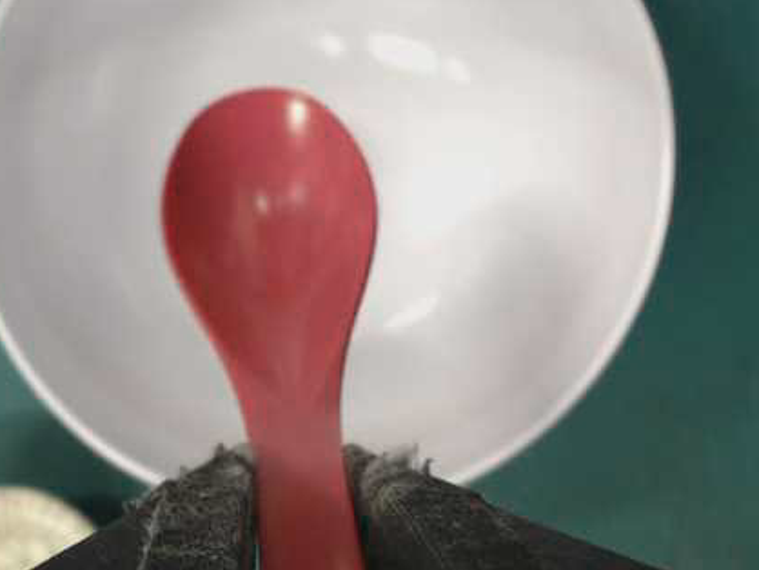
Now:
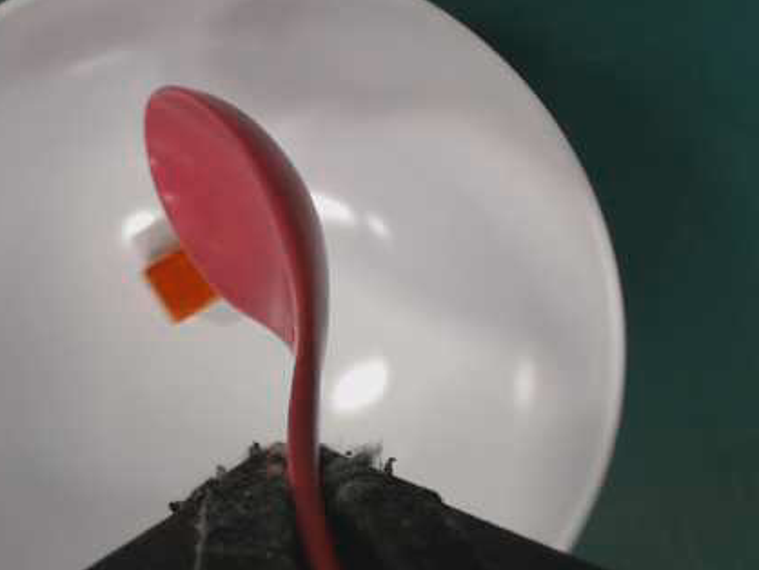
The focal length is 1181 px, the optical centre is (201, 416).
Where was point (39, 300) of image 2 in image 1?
[131, 126]
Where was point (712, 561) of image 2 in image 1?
[725, 444]
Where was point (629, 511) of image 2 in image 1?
[651, 388]
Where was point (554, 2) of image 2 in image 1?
out of view
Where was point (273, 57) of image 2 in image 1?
out of view
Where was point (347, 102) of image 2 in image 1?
out of view
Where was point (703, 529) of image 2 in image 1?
[719, 412]
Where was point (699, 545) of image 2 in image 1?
[714, 427]
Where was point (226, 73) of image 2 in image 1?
out of view
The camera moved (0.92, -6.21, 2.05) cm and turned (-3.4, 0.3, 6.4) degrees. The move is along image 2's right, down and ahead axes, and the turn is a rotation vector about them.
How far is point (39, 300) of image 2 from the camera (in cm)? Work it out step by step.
In image 1: (131, 126)
Lens distortion: small
Corrected for the turn = (131, 126) rotated by (3.4, -0.3, -6.4) degrees = (87, 61)
Parallax in y = 61 - 300 = -239 px
Pixels from centre = 61 - 416 = -355 px
Depth = (focal length · move down - pixels from centre · move ahead) / parallax = (1181 · (-6.21) - (-355) · 2.05) / (-239) = (-7334.01 - (-727.75)) / (-239) = -6606.26 / (-239) = 27.6 cm
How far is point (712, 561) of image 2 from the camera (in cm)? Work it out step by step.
In image 1: (725, 444)
Lens distortion: small
Corrected for the turn = (725, 444) rotated by (3.4, -0.3, -6.4) degrees = (715, 316)
Parallax in y = 316 - 561 = -245 px
Pixels from centre = 316 - 416 = -100 px
Depth = (focal length · move down - pixels from centre · move ahead) / parallax = (1181 · (-6.21) - (-100) · 2.05) / (-245) = (-7334.01 - (-205)) / (-245) = -7129.01 / (-245) = 29.1 cm
